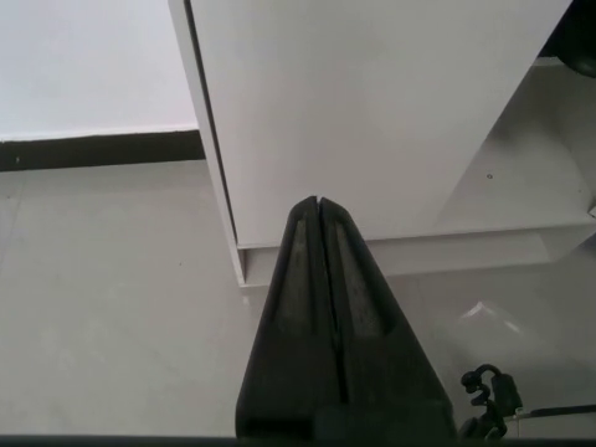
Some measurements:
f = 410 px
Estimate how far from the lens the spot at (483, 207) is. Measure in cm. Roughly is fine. around 46 centimetres
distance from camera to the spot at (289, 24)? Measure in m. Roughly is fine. around 0.24 metres
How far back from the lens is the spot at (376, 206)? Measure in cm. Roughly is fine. around 39 centimetres
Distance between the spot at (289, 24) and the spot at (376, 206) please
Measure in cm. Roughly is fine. around 20 centimetres
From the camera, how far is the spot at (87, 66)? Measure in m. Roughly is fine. around 0.47 metres
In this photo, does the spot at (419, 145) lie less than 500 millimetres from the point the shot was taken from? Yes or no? yes
